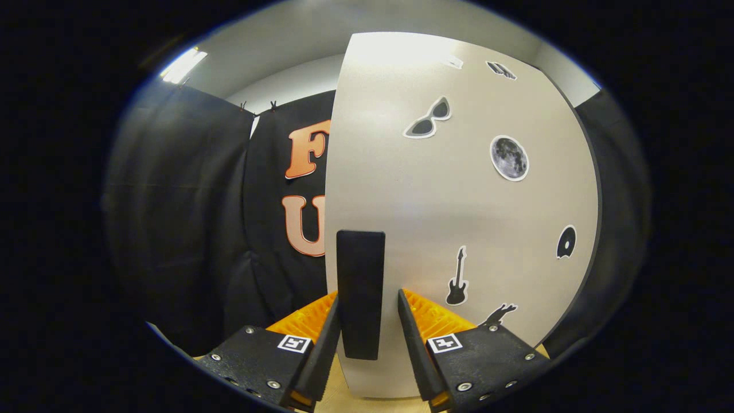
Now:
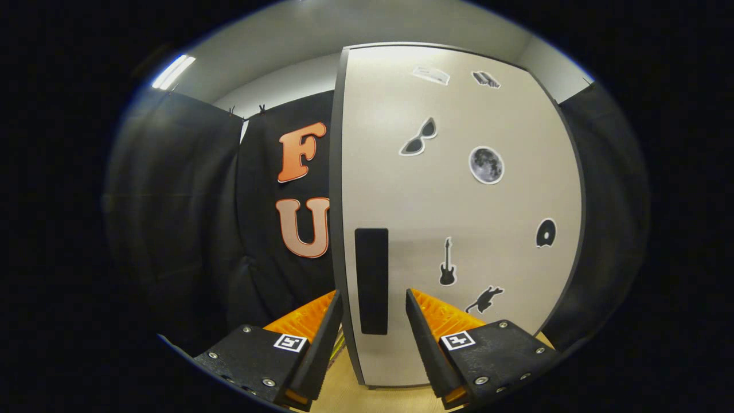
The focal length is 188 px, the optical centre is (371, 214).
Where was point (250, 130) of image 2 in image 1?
[260, 126]
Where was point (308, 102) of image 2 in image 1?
[319, 100]
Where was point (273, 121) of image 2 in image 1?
[284, 118]
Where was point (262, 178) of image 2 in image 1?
[269, 173]
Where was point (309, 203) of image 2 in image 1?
[315, 200]
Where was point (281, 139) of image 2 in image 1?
[290, 135]
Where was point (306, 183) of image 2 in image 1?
[313, 180]
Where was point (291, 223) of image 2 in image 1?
[296, 221]
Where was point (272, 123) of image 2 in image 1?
[282, 119]
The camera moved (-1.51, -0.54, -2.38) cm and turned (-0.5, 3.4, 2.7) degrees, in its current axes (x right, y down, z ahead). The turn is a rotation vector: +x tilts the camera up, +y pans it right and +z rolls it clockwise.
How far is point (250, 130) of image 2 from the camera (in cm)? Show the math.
Match in image 1: (260, 126)
Lens distortion: too large to triangulate
Estimated depth ≈ 74.4 cm
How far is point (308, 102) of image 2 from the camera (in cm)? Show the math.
Match in image 1: (319, 100)
Lens distortion: too large to triangulate
Estimated depth ≈ 72.9 cm
